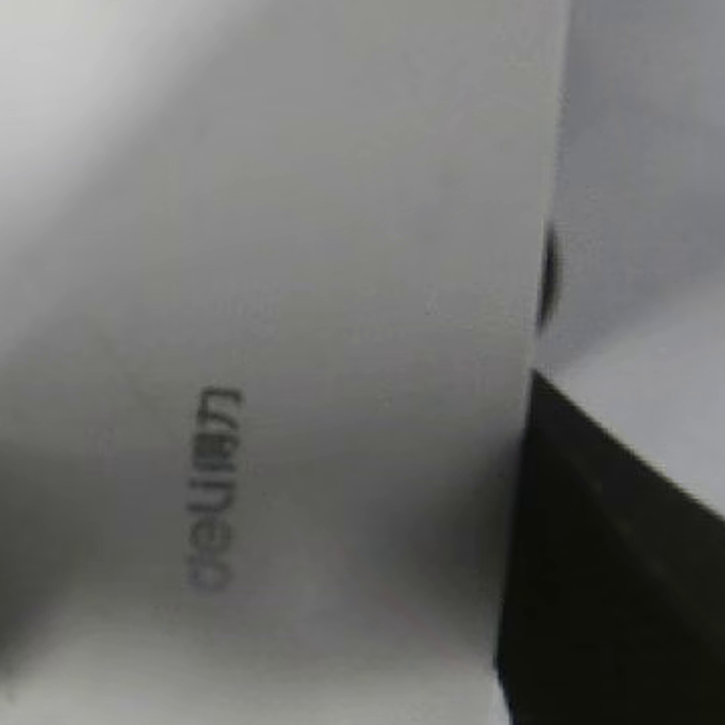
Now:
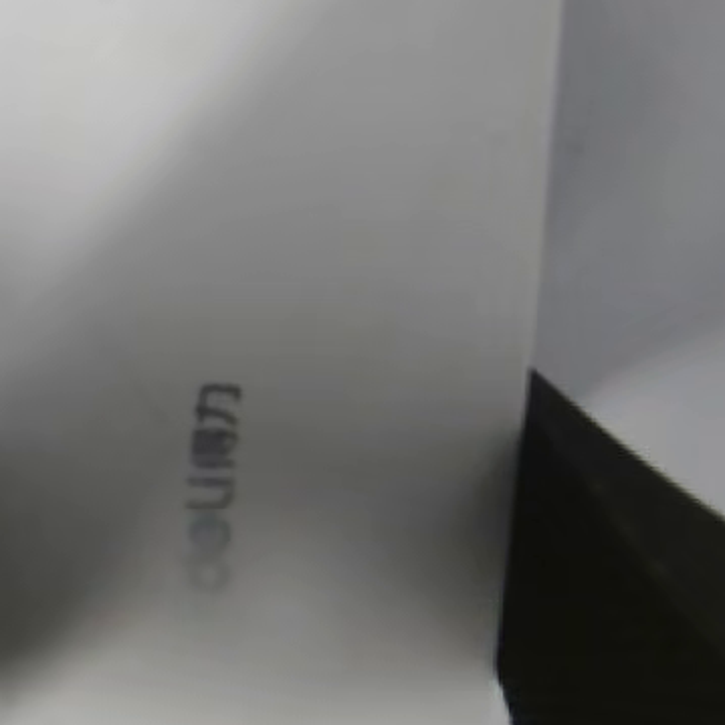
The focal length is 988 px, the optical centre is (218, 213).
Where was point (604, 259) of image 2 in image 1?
out of view
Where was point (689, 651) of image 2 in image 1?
on the gripper
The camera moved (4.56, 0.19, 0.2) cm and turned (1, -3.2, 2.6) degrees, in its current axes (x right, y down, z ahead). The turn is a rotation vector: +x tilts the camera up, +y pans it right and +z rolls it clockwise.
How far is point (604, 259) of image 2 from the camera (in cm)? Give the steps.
Same point in image 1: out of view, so can't triangulate
Depth ≈ 14.4 cm
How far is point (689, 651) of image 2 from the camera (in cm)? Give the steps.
Same point in image 1: it moves with the camera, so can't triangulate
Depth ≈ 6.8 cm
